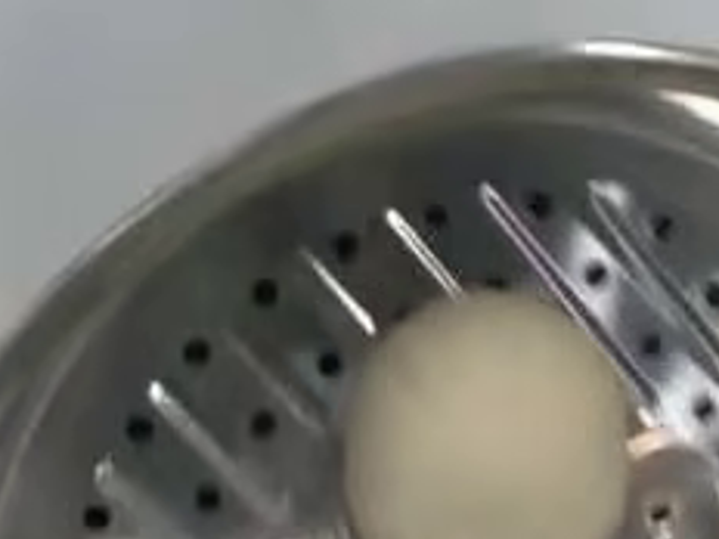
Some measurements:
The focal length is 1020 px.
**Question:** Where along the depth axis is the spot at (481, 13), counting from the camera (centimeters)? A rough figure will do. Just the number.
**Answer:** 42

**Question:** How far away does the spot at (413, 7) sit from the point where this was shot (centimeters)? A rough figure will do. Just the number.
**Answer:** 41

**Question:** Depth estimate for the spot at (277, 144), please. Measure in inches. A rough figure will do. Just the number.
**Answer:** 8

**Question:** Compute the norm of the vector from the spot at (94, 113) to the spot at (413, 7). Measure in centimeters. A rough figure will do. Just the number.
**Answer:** 13

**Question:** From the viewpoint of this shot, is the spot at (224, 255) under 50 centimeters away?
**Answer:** yep

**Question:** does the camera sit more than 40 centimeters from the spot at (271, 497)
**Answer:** nope

